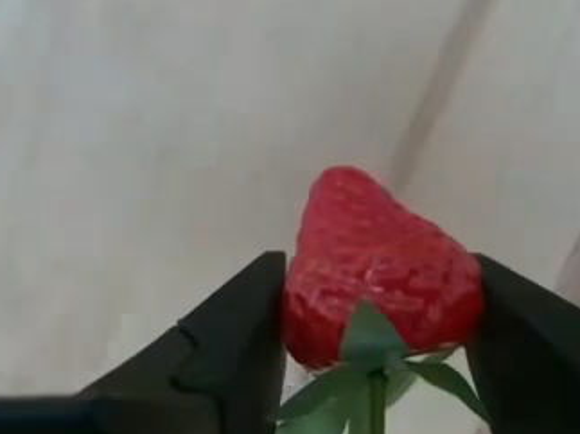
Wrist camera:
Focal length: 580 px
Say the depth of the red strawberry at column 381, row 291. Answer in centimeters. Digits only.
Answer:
8.6
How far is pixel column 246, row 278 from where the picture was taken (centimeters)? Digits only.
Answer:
9.3
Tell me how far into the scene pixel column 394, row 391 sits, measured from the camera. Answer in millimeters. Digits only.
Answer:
91
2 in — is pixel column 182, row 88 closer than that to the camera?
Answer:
no
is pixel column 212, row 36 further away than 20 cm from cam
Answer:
no
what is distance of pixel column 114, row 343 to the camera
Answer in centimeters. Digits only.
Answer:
15.2
